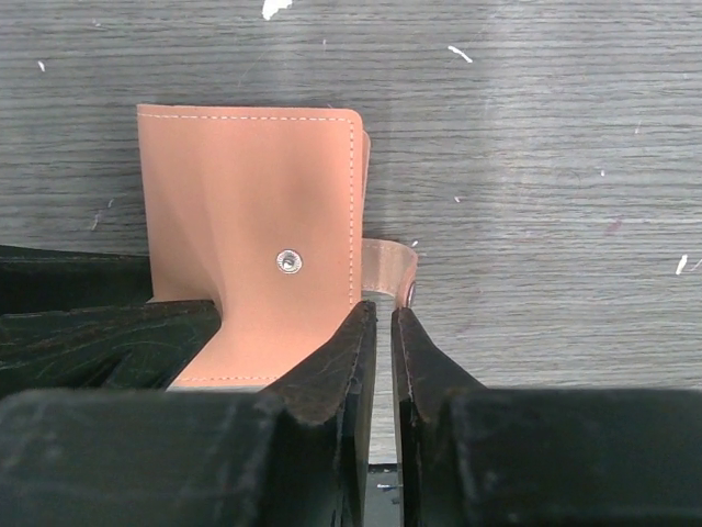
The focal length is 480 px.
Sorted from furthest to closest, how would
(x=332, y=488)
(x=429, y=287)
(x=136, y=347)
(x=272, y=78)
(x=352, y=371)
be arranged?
(x=429, y=287)
(x=272, y=78)
(x=136, y=347)
(x=352, y=371)
(x=332, y=488)

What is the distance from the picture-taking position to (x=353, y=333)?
117mm

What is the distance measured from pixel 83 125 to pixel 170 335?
0.08 meters

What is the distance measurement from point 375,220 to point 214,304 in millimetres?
68

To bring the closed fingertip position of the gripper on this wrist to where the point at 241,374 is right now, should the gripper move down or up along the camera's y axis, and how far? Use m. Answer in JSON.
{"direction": "down", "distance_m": 0.026}

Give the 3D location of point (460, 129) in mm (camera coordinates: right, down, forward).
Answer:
(40, -49, 171)

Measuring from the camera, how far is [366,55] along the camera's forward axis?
0.542 ft

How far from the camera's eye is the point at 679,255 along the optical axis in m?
0.18

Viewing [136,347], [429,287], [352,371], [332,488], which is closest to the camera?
[332,488]

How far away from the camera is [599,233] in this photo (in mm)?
181

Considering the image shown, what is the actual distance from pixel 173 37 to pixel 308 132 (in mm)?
59

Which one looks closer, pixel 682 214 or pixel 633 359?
pixel 682 214

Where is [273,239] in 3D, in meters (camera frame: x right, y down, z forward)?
(-0.026, -0.008, 0.167)

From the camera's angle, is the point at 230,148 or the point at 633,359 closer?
the point at 230,148

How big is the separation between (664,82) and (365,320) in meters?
0.14

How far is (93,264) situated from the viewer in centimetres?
16.6

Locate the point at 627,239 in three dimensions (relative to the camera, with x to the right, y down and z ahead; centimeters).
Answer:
(11.2, -1.0, 18.2)

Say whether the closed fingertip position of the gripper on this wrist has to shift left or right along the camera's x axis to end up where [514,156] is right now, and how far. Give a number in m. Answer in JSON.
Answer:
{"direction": "right", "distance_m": 0.052}

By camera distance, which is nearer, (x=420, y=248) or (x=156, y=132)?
(x=156, y=132)

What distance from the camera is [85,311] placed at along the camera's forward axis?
136mm

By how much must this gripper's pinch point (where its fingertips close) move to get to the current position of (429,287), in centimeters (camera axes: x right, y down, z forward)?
(2.2, -0.8, 4.3)

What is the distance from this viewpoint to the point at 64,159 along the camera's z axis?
18.2cm

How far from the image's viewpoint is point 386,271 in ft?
0.61

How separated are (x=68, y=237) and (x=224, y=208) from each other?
0.07 meters

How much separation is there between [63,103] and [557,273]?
0.20 m

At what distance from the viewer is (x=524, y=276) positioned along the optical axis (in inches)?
7.42

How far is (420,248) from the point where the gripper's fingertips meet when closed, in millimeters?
48
